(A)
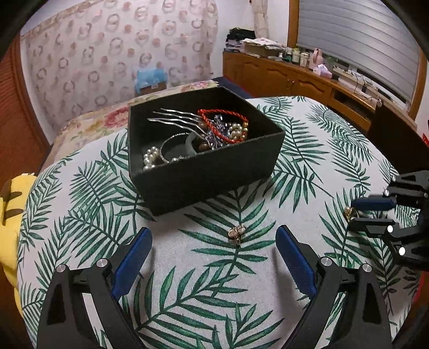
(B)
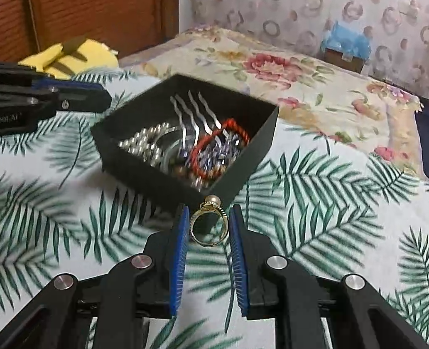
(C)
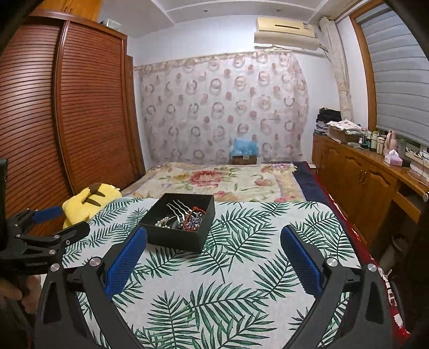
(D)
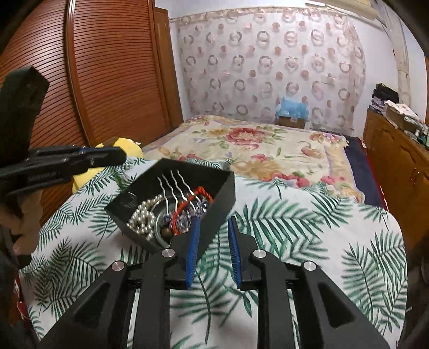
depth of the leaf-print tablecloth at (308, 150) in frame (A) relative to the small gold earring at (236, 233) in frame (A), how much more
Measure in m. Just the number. 0.080
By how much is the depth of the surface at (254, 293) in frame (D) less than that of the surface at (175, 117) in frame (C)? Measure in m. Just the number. 1.972
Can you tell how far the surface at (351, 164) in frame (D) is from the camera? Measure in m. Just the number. 0.725
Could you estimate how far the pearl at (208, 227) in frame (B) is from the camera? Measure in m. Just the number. 0.198
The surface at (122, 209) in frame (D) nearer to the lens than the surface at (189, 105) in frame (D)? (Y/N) Y
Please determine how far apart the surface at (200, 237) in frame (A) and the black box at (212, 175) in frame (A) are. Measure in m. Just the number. 0.051
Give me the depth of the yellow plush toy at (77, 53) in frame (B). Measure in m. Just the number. 0.612
